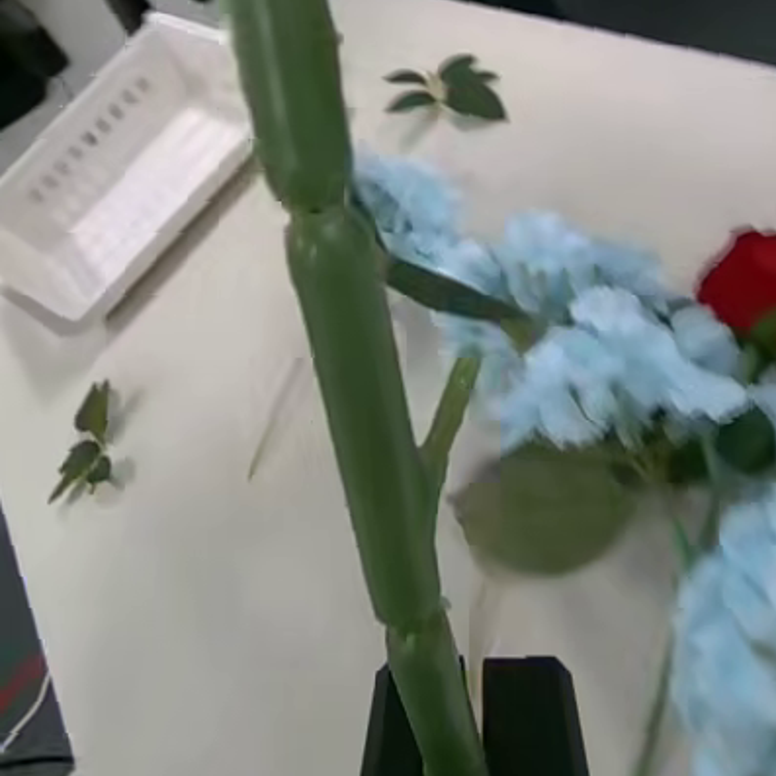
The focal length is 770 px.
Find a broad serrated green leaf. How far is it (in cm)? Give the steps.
Pixel: (546, 511)
Opposite edges: (500, 460), (585, 565)
Size in the image = sqrt((585 - 500)^2 + (565 - 460)^2) = 135 px
Real size: about 7.8 cm
Depth = focal length * real size / size in the image = 770 * 7.8 / 135 = 44.5 cm
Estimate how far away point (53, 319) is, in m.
0.809
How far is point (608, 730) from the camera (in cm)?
39.4
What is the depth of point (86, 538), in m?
0.683
